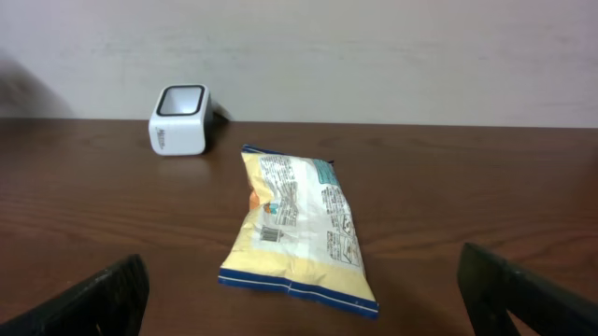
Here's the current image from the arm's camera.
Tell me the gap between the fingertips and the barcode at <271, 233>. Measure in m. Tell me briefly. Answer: Right now, the barcode at <271, 233> is 0.176 m from the gripper tips.
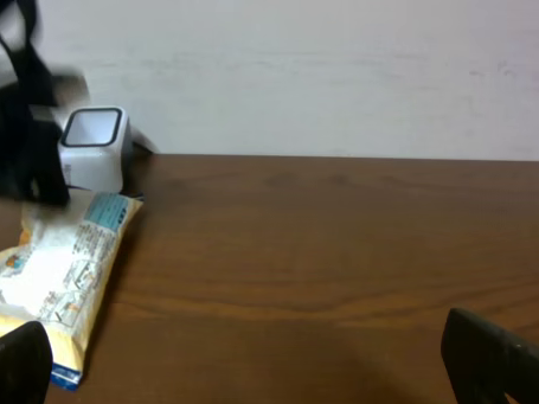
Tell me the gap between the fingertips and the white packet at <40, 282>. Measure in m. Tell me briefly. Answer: Right now, the white packet at <40, 282> is 0.262 m from the gripper tips.
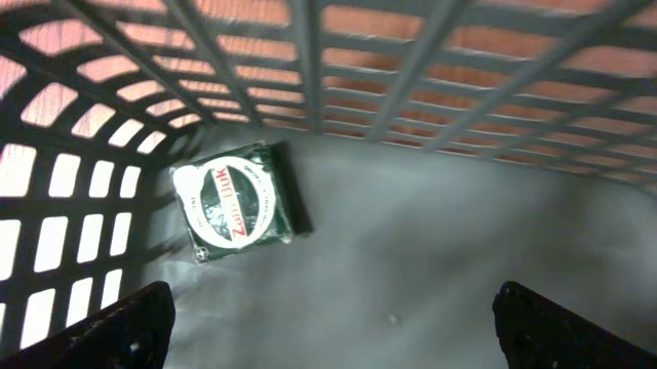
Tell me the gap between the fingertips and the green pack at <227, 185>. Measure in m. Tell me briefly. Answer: Right now, the green pack at <227, 185> is 0.130 m from the gripper tips.
